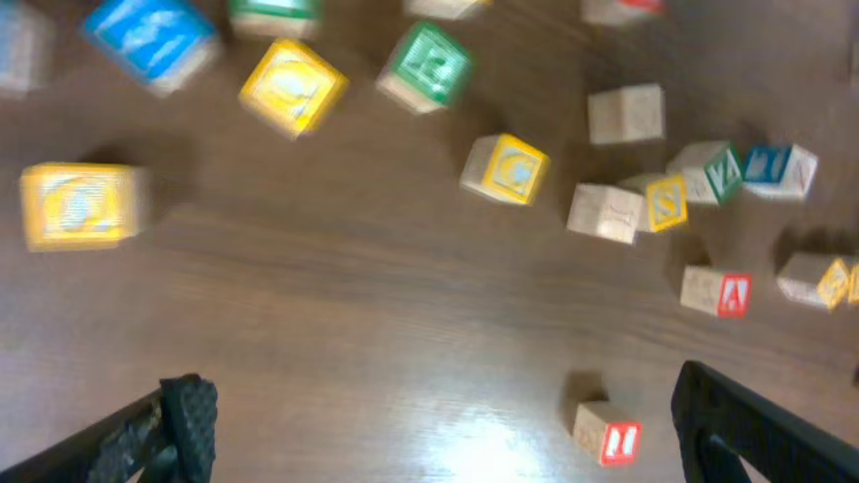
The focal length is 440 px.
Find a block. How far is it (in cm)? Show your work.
Location: (427, 71)
Endpoints: (404, 106), (450, 37)
Size in pixels = sqrt((450 - 404)^2 + (106 - 37)^2) = 83 px
True size: about 4.3 cm
Distance = focal length * true size / size in pixels = 440 * 4.3 / 83 = 22.8 cm
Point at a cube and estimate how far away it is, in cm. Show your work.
Location: (624, 109)
Endpoints: (624, 88), (629, 141)
Size in pixels = sqrt((629 - 624)^2 + (141 - 88)^2) = 53 px
True size: about 3.1 cm
Distance = focal length * true size / size in pixels = 440 * 3.1 / 53 = 25.7 cm
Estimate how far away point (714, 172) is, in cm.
28.5
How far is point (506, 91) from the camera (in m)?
0.261
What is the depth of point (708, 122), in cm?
31.7
